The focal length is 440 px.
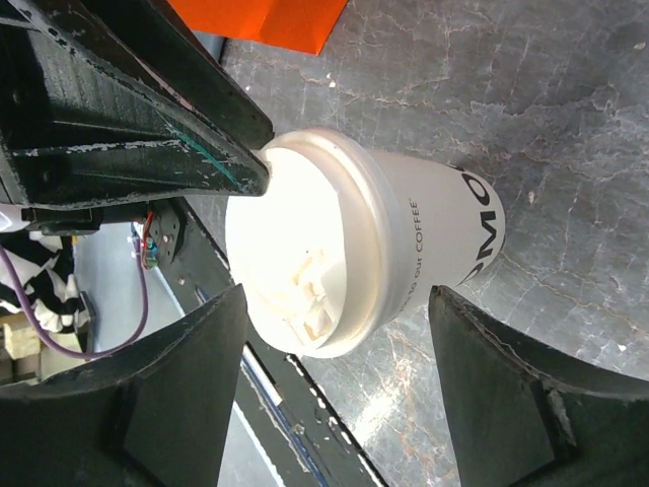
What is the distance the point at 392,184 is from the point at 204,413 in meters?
0.097

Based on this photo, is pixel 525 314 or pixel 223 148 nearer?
pixel 223 148

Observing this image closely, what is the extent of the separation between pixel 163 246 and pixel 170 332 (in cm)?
47.4

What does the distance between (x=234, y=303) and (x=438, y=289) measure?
0.064 m

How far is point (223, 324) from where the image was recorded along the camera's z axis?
4.69 inches

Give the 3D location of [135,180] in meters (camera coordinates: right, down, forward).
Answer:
(-0.069, -0.023, 0.163)

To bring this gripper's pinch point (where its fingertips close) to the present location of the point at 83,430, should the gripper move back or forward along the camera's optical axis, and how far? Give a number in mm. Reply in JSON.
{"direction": "back", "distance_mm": 93}

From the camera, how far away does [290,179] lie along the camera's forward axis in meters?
0.159

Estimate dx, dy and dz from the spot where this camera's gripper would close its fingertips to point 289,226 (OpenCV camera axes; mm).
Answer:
(-17, -23, 15)

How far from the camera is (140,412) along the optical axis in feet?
0.234

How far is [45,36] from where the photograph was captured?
12.4 cm

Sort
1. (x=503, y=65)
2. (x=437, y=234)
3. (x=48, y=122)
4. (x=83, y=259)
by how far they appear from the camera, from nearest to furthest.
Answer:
(x=48, y=122), (x=437, y=234), (x=503, y=65), (x=83, y=259)

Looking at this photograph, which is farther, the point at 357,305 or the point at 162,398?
the point at 357,305

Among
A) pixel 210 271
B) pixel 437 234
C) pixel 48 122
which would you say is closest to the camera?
pixel 48 122

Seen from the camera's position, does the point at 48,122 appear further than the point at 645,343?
No

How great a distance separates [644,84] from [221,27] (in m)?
0.220

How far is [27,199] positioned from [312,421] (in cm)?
29.1

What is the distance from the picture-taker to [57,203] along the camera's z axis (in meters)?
0.156

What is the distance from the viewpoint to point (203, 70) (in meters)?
0.161

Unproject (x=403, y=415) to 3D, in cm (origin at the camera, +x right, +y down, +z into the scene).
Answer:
(5.3, 11.6, 29.4)

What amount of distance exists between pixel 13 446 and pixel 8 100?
4.64 inches

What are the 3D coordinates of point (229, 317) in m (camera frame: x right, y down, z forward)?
(-0.027, 0.021, 0.125)

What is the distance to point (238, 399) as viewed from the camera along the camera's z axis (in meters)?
0.457

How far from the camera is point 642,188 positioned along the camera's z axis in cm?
17.8

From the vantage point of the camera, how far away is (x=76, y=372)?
3.17 inches

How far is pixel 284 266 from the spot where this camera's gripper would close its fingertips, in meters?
0.030

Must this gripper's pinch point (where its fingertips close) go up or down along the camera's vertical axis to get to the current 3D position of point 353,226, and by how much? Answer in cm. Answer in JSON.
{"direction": "up", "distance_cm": 2.3}
